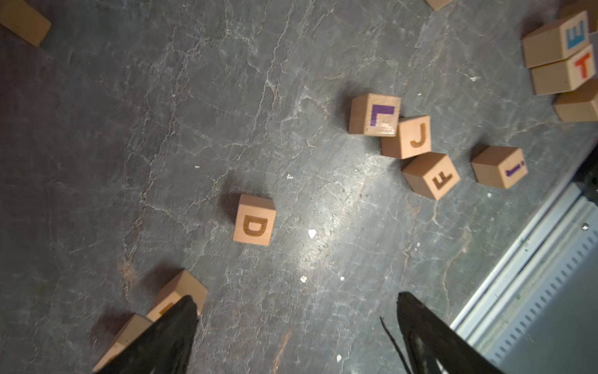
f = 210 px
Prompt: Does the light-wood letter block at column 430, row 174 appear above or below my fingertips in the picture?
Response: The light-wood letter block at column 430, row 174 appears above the fingertips in the picture.

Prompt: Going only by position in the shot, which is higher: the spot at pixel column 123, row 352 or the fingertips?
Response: In the shot, the fingertips appear higher than the spot at pixel column 123, row 352.

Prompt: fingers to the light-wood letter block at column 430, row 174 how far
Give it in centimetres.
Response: 16.5 cm, roughly.

